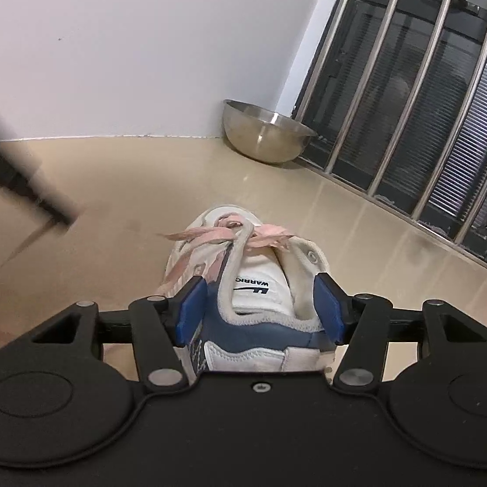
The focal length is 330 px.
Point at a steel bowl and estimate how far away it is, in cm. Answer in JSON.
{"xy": [265, 136], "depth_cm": 70.0}
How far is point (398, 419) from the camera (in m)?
0.04
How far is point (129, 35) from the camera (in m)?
0.46
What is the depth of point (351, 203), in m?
0.63
